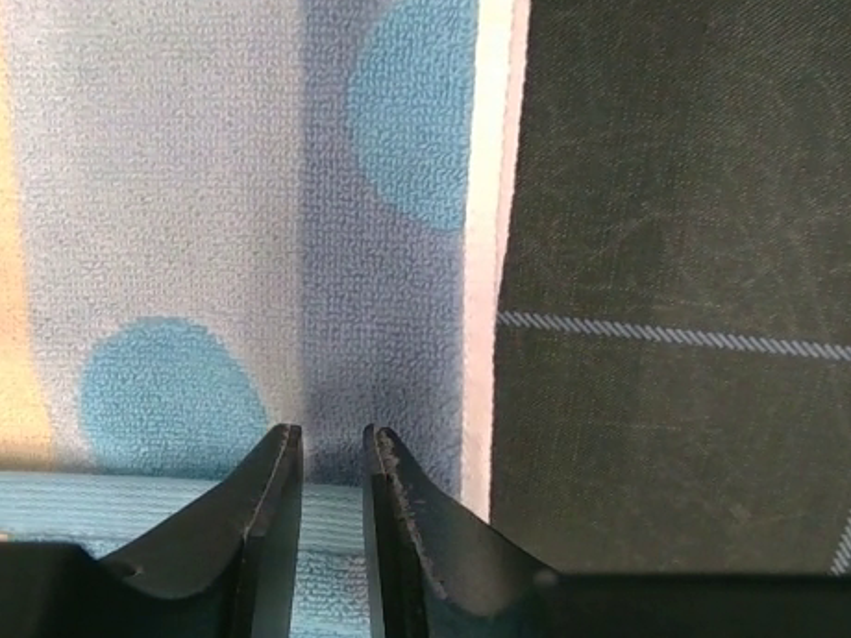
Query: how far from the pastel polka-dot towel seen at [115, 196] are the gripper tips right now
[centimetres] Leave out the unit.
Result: 6.8
